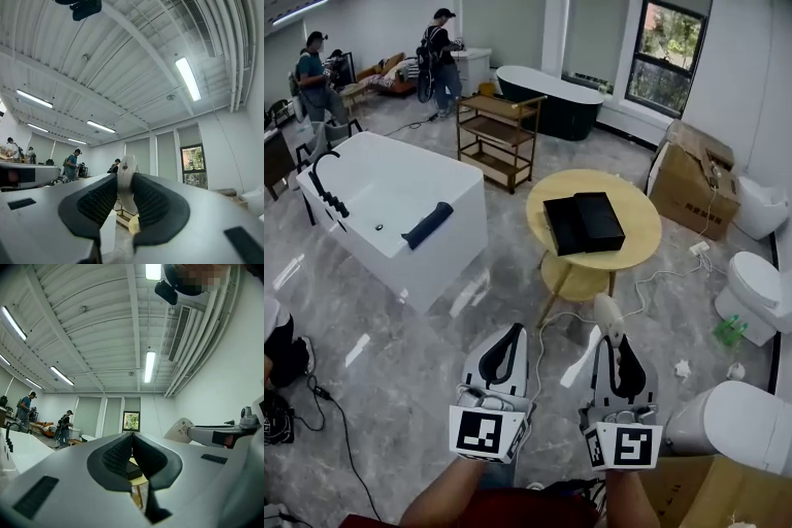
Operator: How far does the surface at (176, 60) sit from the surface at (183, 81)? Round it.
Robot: 3 ft
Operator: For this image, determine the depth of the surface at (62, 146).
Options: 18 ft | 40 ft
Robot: 18 ft
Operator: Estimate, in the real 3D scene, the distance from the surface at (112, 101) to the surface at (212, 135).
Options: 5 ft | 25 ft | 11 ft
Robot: 11 ft
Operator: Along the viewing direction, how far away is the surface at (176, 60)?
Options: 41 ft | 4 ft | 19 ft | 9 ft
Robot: 4 ft
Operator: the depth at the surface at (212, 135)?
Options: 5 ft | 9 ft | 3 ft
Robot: 9 ft
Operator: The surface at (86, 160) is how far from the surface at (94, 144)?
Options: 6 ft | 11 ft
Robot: 6 ft
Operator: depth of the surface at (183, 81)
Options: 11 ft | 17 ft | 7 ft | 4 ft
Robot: 7 ft
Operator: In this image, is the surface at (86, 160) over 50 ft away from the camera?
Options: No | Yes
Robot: No
